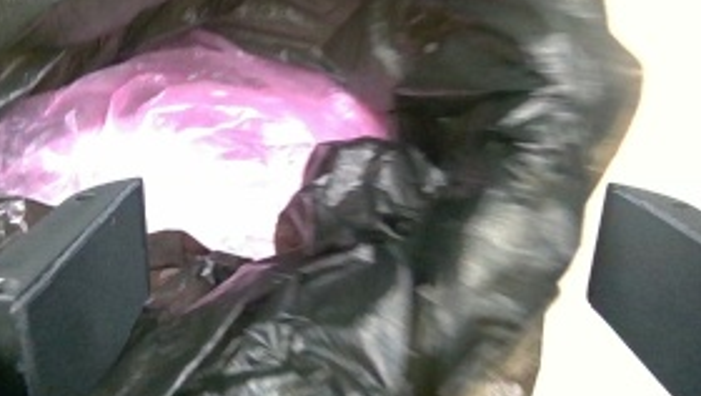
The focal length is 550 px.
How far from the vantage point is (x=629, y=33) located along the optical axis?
38.3 cm

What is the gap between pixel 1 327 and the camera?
0.175 feet

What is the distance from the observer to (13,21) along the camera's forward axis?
17.4cm

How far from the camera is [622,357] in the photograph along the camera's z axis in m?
0.270

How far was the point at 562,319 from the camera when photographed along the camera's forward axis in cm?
27.8

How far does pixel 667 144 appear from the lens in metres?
0.335

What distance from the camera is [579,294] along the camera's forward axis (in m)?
0.285

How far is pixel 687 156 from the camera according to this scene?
331 mm

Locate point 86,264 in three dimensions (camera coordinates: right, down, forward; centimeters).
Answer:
(-3.2, 0.8, 6.5)

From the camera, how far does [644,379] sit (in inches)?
10.44

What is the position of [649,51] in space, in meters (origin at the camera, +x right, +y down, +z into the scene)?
(0.202, -0.100, 0.375)

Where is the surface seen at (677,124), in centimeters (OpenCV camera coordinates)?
(19.9, -4.6, 34.3)
